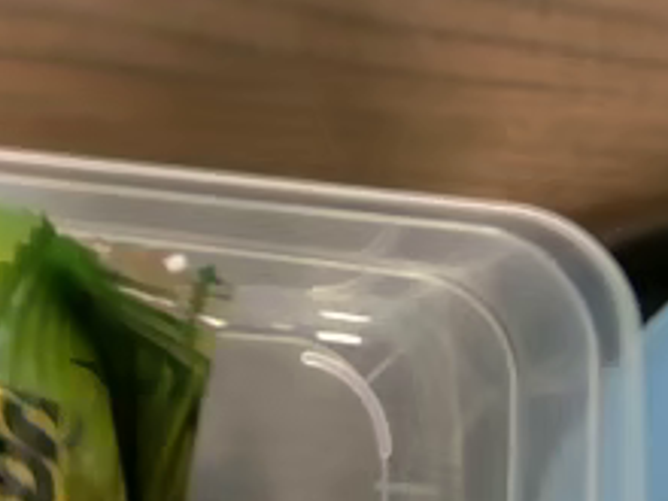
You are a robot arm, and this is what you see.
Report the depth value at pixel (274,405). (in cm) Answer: 25.1 cm, roughly.
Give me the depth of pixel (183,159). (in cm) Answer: 26.9 cm or so.
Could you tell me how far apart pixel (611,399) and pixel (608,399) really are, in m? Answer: Close to 0.001 m.
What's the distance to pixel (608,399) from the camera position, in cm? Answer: Pixel (608,399) sits about 23.2 cm away.
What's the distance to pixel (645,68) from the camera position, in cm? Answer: The camera is 29.4 cm from pixel (645,68).
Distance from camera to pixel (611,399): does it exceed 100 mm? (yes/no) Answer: Yes
